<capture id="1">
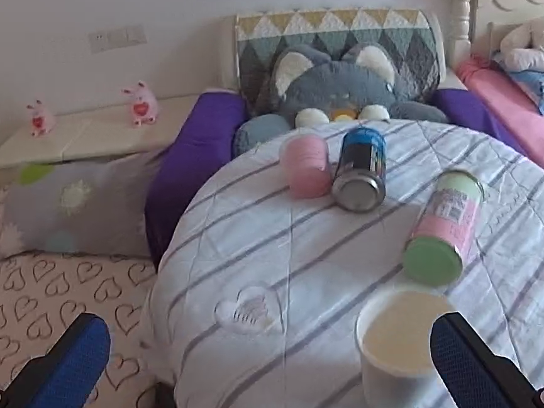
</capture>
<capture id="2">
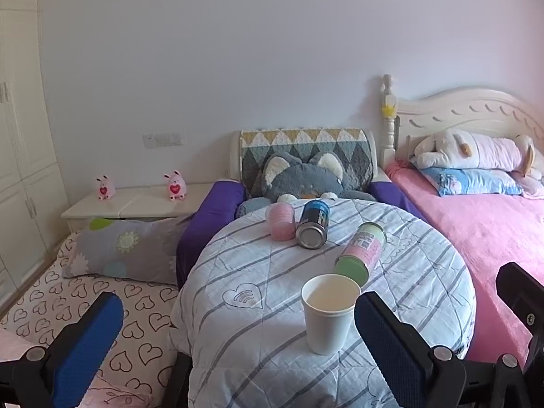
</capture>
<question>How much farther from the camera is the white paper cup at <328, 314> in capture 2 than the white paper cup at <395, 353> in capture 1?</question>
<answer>65 mm</answer>
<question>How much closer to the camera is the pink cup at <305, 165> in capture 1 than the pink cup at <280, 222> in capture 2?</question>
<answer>105 mm</answer>
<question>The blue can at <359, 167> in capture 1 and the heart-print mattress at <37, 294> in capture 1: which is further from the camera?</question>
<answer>The heart-print mattress</answer>
